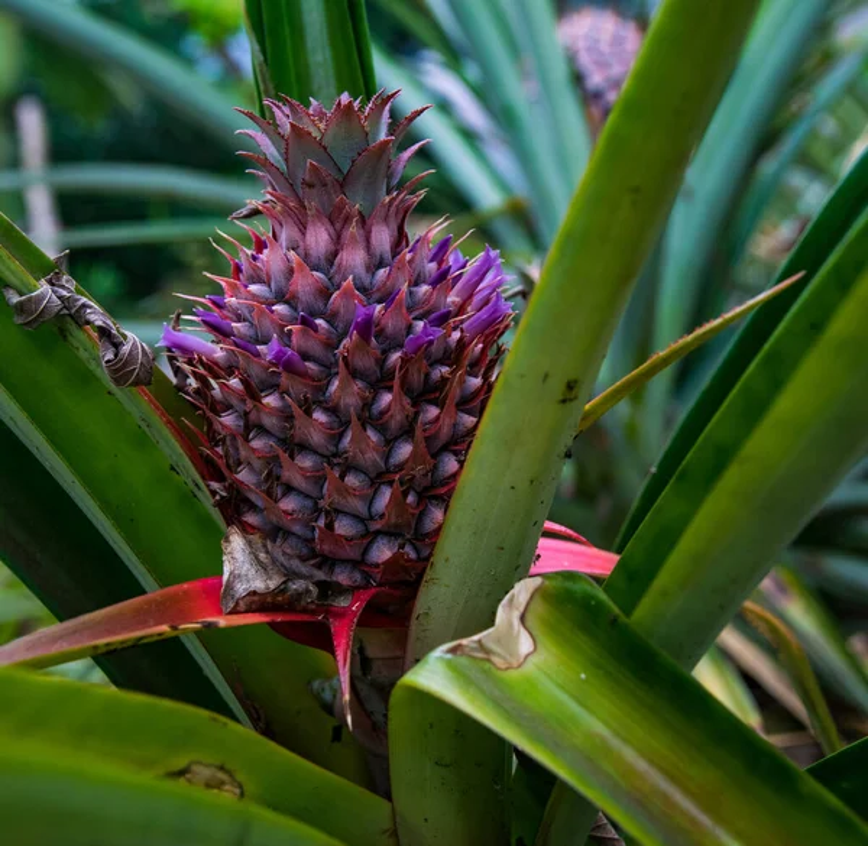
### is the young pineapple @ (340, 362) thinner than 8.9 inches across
Yes.

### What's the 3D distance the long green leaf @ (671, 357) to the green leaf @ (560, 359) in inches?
2.2 inches.

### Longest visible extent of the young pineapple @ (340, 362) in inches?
6.1 inches.

